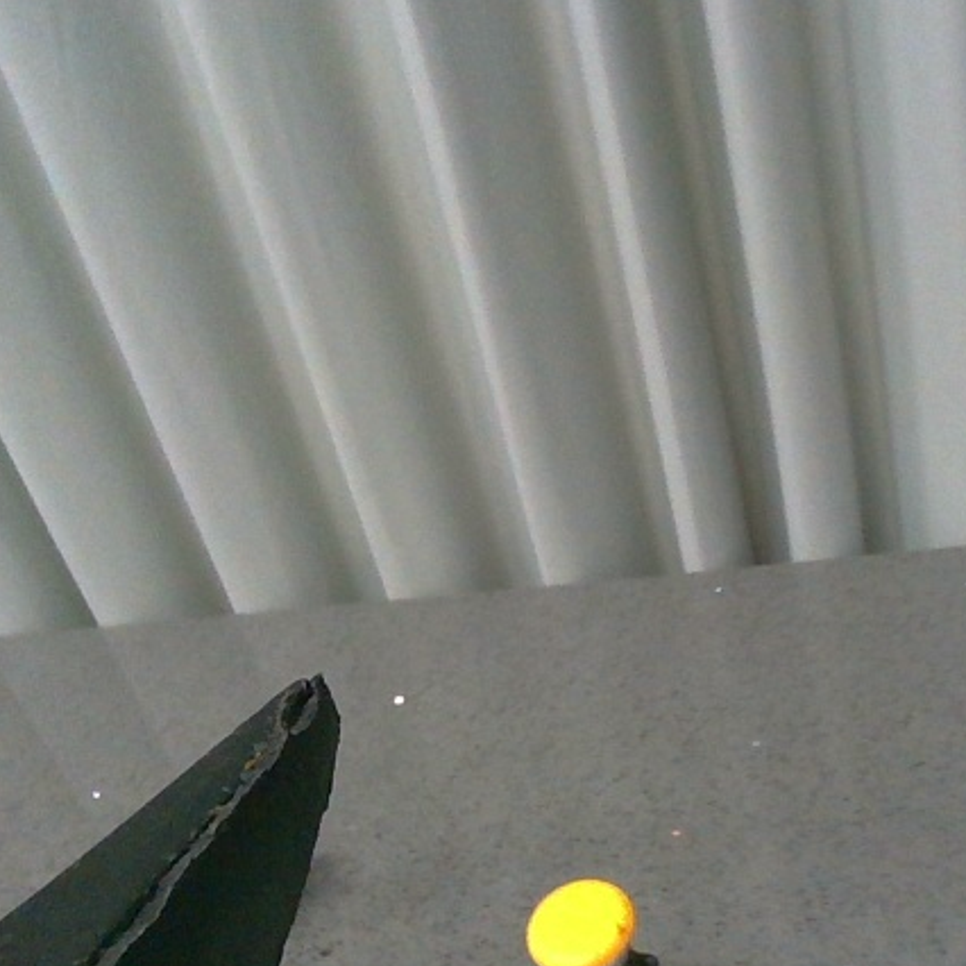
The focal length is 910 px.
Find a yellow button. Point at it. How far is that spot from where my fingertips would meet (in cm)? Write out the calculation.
Where the fingertips would meet: at (670, 701), depth ≈ 10.0 cm
Yellow button: at (581, 928), depth ≈ 30.7 cm
Ahead = object depth − fingertip depth = 30.7 − 10.0 = 20.7 cm
Right of the fingertips ≈ -1.4 cm
Down from the fingertips ≈ 12.5 cm
Total distance = √(ahead² + right² + down²) = √(20.7² + (-1.4)² + 12.5²) = 24.2 cm
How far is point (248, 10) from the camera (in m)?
0.575
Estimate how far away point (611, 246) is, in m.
0.625
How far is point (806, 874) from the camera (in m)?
0.403
